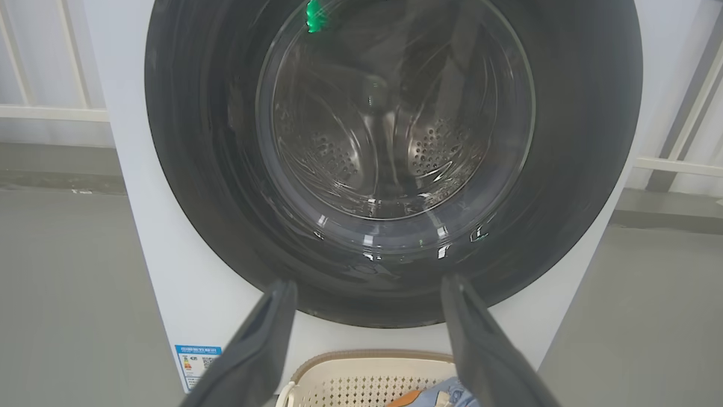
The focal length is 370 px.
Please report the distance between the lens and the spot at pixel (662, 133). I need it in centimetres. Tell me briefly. Roughly 130.0 centimeters from the viewpoint.
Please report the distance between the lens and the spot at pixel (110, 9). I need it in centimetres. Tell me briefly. Roughly 33.7 centimeters from the viewpoint.
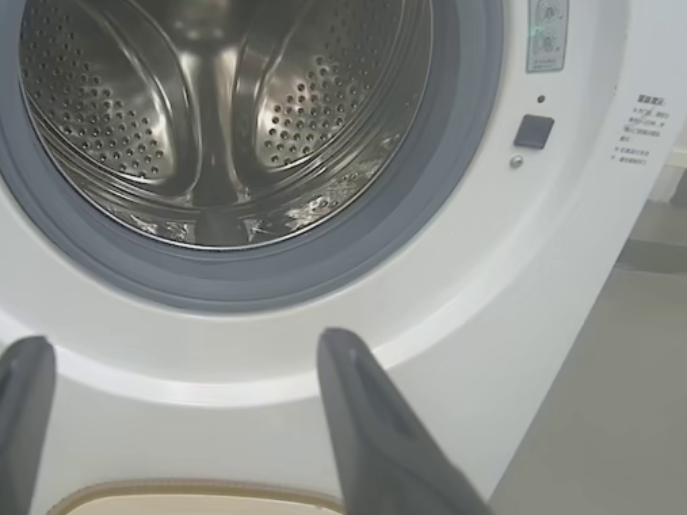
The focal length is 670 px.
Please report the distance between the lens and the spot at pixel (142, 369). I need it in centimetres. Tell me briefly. Roughly 50.6 centimeters from the viewpoint.
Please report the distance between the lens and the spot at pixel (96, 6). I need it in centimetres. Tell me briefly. Roughly 64.4 centimeters from the viewpoint.
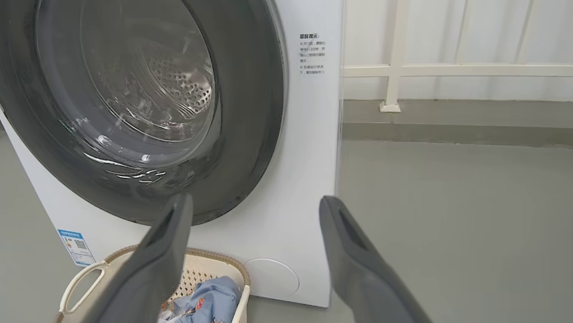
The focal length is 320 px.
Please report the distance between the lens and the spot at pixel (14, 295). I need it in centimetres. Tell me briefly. Roughly 64.2 centimeters from the viewpoint.
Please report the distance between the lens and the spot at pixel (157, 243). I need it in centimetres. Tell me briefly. Roughly 8.0 centimeters from the viewpoint.
